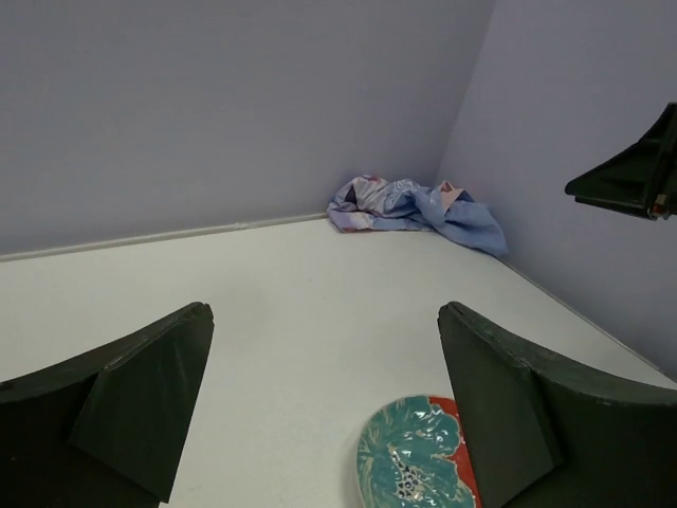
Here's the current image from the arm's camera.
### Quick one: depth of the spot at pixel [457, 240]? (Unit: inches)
around 37.6 inches

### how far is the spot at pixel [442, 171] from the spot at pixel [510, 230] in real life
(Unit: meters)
around 0.248 meters

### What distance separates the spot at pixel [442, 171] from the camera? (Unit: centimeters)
around 110.2 centimeters

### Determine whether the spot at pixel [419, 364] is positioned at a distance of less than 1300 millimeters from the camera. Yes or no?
yes

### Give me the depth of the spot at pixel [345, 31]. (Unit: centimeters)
around 74.8 centimeters

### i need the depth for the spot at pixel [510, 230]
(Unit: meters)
around 0.964 meters

